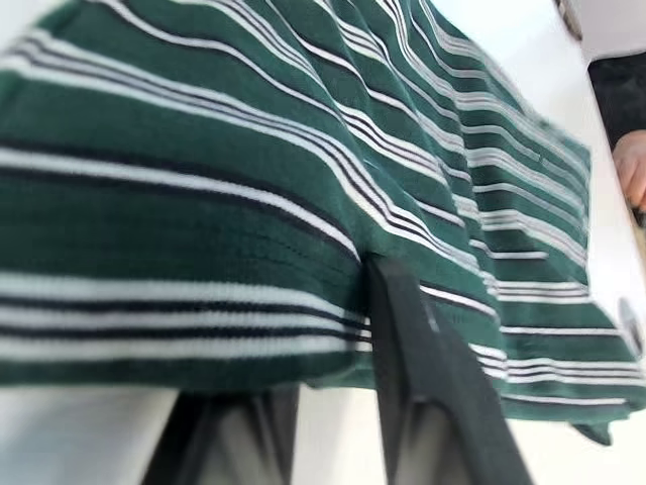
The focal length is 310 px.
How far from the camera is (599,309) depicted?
16.5cm

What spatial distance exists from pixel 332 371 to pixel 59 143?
0.080 meters

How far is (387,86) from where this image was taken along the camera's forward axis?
14.7 cm

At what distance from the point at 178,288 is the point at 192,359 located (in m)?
0.016

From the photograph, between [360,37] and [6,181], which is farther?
[360,37]

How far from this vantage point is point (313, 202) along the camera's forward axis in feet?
0.265

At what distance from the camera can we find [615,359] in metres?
0.155

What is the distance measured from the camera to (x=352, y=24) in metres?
0.135

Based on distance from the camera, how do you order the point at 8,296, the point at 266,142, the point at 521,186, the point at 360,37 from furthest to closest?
the point at 521,186, the point at 360,37, the point at 266,142, the point at 8,296

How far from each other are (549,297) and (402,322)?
156 mm

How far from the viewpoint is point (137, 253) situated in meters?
0.070

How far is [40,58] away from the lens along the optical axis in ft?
0.218

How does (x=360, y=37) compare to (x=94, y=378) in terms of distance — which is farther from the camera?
(x=360, y=37)

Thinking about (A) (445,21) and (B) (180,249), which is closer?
(B) (180,249)

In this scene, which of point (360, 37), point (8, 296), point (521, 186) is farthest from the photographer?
point (521, 186)

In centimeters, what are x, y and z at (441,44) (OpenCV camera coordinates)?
(7.8, -14.1, 20.4)

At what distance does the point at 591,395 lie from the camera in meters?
0.156

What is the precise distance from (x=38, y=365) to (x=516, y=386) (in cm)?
18.8

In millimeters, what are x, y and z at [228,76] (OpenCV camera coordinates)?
(-28, -52, 89)

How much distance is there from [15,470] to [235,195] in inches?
3.10

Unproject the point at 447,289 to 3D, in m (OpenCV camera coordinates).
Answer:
(0.049, 0.013, 0.123)

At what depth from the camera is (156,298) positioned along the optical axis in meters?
0.069
